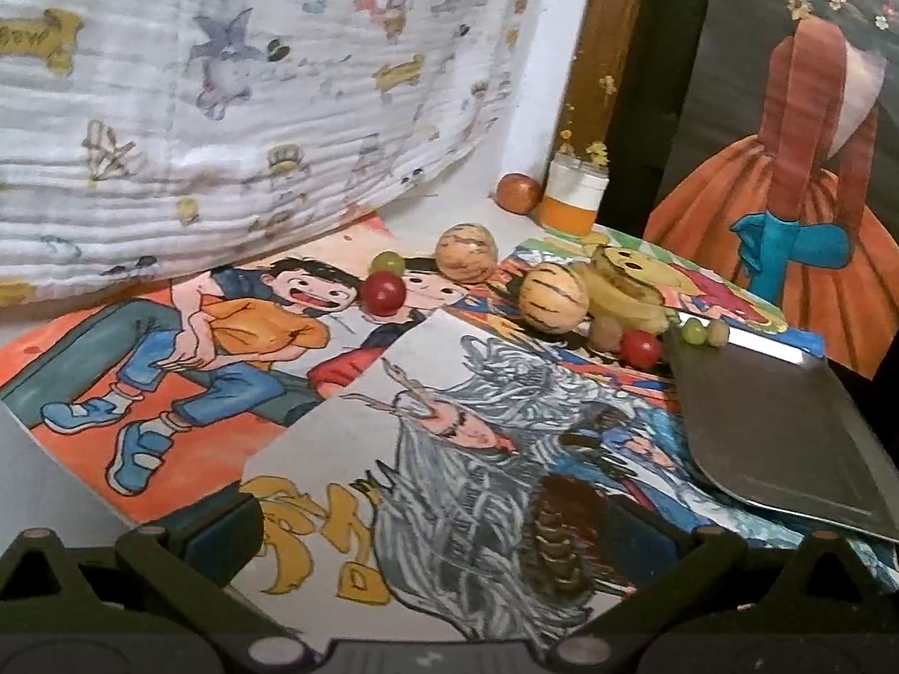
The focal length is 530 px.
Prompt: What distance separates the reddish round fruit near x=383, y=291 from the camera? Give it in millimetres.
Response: 337 millimetres.

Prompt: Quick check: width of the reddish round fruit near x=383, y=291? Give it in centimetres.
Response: 3.0 centimetres.

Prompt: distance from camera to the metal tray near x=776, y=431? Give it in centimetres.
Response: 33.2 centimetres.

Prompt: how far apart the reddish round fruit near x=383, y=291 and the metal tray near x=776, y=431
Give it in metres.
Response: 0.307 metres.

